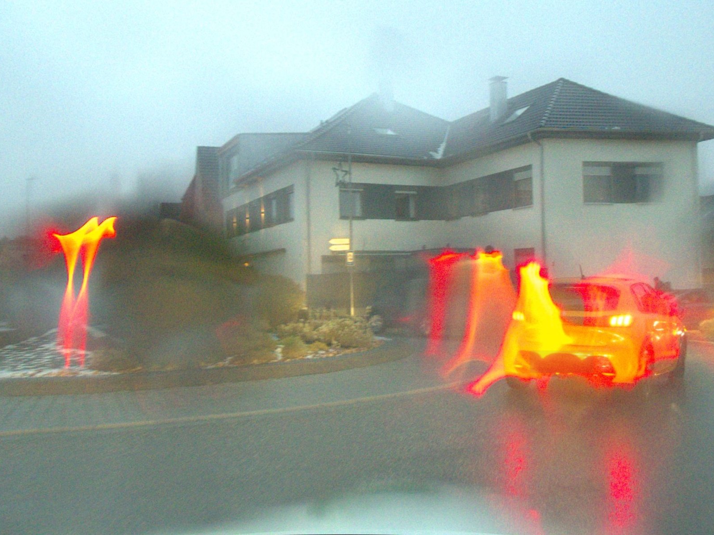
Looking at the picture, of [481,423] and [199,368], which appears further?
[199,368]

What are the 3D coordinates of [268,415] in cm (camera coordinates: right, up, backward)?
(-94, -150, -764)

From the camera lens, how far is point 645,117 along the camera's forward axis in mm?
31845

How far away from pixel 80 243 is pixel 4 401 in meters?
7.09

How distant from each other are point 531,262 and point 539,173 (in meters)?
3.66

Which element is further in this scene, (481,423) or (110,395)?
(110,395)

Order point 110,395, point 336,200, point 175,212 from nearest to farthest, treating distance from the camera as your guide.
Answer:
point 110,395, point 336,200, point 175,212

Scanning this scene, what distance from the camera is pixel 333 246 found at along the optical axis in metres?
32.1

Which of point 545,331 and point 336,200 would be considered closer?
point 545,331

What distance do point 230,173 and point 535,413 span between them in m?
40.6

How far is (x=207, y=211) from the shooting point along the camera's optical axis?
51.9 m

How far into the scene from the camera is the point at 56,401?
823 cm

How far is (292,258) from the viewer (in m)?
35.6

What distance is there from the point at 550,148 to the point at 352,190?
32.1 ft

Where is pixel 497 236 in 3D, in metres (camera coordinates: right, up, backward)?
(6.45, 1.38, -33.28)

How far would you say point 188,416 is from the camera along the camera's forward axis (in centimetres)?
725

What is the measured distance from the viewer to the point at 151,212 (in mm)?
58172

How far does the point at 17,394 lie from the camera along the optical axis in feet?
27.7

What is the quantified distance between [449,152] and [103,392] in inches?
1173

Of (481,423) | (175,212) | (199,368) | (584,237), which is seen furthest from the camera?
(175,212)

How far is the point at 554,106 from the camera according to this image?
3151 centimetres

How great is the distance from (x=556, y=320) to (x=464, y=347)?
269 inches

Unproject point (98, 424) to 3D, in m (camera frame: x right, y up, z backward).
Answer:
(-2.51, -1.45, -6.94)
